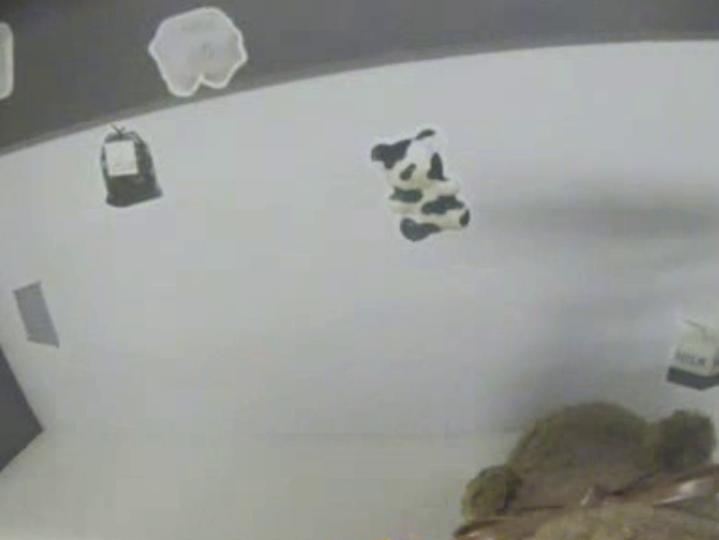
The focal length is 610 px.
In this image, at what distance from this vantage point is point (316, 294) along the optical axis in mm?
275

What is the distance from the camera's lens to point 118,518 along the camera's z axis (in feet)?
0.89

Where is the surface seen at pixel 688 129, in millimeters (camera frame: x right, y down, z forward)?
(129, -66, 209)

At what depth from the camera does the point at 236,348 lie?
0.979ft

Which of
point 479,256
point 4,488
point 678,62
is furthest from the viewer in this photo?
point 4,488

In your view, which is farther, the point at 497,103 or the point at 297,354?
the point at 297,354

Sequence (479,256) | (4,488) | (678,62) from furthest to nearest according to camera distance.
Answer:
(4,488), (479,256), (678,62)

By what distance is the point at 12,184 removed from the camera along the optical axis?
0.952 feet

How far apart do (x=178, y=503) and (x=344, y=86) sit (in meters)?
0.24

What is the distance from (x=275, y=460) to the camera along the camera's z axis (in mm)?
300

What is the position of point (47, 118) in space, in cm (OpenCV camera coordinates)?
(-16.3, -8.7, 26.9)

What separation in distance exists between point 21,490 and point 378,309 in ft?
0.84

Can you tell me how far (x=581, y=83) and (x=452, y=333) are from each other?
13.6 cm

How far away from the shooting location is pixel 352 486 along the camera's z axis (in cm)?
27.0

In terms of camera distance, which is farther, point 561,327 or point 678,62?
point 561,327

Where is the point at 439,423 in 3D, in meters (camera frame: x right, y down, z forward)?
(0.039, 0.087, 0.291)

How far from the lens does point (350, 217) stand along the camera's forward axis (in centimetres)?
25.7

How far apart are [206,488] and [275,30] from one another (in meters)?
0.25

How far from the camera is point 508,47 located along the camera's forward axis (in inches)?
8.40

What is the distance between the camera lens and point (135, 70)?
250mm

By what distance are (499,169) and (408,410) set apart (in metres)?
0.14

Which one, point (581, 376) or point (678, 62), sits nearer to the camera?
point (678, 62)

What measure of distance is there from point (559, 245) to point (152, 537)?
0.25 metres
